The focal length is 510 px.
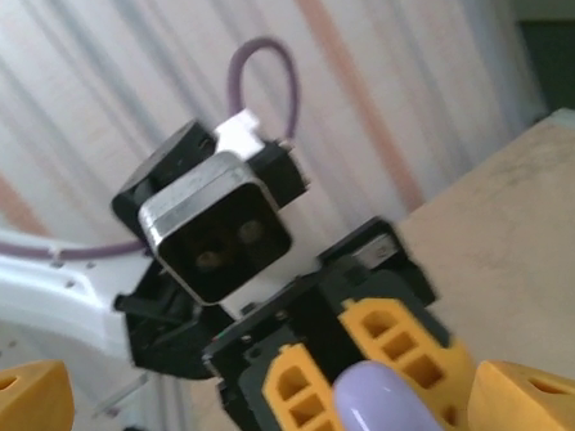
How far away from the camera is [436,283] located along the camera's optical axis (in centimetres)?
67.2

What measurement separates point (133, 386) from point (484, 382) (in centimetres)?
85.1

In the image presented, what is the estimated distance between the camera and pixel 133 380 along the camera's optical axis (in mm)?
857

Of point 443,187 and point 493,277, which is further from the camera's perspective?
point 443,187

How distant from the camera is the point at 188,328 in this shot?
295 mm

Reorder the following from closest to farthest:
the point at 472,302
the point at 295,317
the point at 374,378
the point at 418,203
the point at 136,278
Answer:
the point at 374,378, the point at 295,317, the point at 136,278, the point at 472,302, the point at 418,203

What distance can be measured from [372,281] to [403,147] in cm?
70.9

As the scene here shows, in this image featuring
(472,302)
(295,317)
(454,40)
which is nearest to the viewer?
(295,317)

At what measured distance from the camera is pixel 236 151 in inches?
7.51

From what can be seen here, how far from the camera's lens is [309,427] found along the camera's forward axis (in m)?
0.158

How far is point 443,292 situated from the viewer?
651 millimetres

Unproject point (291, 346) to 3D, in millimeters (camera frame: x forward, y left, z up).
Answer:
(181, -1, -47)

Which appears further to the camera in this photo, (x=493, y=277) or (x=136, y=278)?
(x=493, y=277)

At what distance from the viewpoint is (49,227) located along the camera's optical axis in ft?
2.434

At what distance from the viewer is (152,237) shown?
163 millimetres

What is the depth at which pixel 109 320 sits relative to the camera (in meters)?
0.313

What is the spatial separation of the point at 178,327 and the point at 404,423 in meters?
0.199

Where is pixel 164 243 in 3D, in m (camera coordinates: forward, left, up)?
(0.160, 0.039, -0.009)

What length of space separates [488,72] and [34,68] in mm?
707

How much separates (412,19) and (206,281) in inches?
28.85

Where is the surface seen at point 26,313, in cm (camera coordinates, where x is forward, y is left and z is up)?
(33.6, 17.6, -6.6)

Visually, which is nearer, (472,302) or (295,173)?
(295,173)

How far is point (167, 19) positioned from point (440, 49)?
0.433 m
